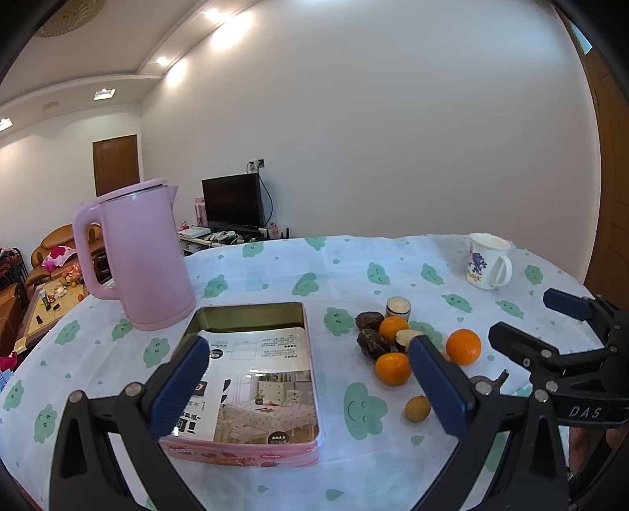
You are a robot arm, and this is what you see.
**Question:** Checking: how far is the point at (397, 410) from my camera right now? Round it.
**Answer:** 20 cm

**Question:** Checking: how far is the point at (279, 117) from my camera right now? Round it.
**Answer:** 156 cm

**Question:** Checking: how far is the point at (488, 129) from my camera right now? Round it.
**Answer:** 88 cm

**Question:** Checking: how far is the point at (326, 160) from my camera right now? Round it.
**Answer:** 150 cm

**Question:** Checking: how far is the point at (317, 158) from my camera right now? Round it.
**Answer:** 153 cm

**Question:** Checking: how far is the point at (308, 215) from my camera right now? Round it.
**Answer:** 173 cm

